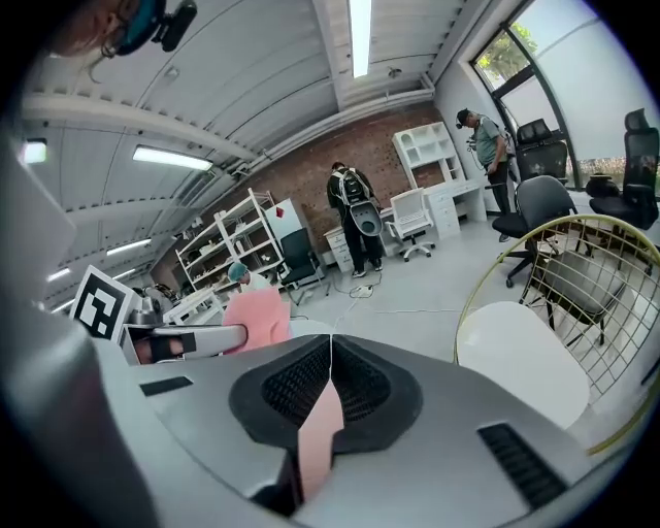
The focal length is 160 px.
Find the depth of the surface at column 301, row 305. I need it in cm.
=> 208.9 centimeters
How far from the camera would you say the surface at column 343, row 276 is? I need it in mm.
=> 2426 millimeters
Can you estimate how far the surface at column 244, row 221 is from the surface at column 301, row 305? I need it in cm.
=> 235.3 centimeters
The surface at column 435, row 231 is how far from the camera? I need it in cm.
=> 245.2 centimeters
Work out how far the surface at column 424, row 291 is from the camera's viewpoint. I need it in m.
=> 1.295 meters
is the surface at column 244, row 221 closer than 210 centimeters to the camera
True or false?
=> false
